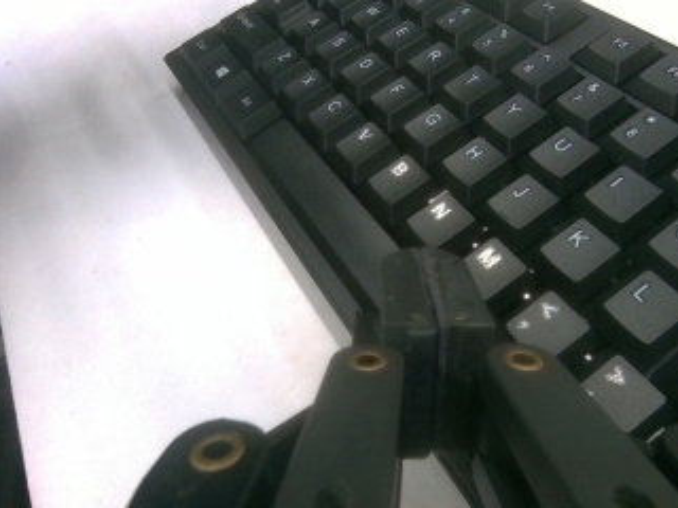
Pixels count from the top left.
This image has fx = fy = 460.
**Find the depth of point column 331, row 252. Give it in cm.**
Looks like 12.5 cm.

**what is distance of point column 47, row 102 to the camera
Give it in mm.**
It's about 233 mm away.

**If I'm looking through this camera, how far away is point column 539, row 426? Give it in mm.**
Approximately 53 mm.

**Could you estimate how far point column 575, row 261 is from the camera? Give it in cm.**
Roughly 10.2 cm from the viewpoint.

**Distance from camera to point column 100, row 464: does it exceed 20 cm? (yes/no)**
No.

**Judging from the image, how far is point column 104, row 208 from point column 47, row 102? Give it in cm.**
Approximately 9.0 cm.

